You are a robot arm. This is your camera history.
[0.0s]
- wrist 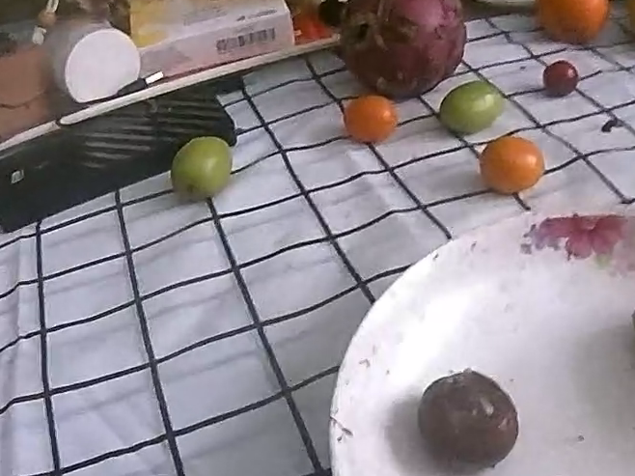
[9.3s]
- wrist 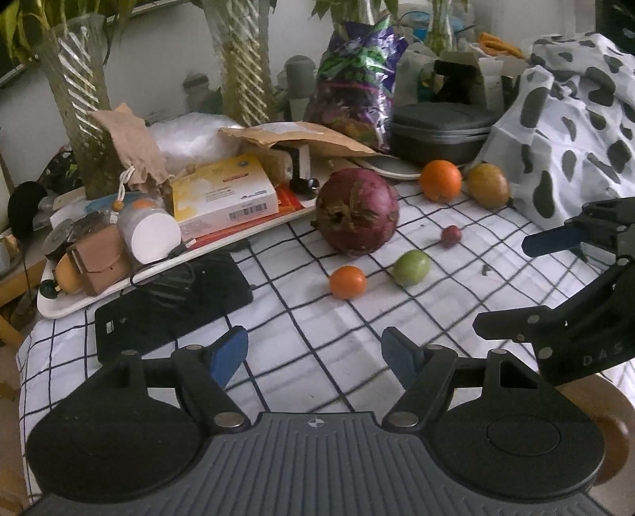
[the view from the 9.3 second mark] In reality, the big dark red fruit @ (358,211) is 7.2 cm wide.
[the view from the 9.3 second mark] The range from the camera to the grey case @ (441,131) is 32.5 cm.
